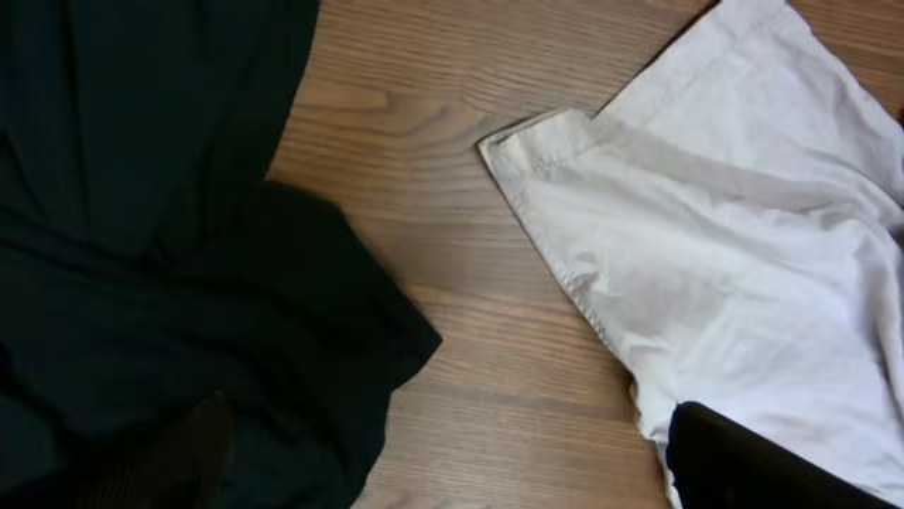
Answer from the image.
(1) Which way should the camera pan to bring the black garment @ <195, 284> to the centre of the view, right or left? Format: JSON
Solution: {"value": "left"}
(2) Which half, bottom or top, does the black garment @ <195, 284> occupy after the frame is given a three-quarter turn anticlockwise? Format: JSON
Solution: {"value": "top"}
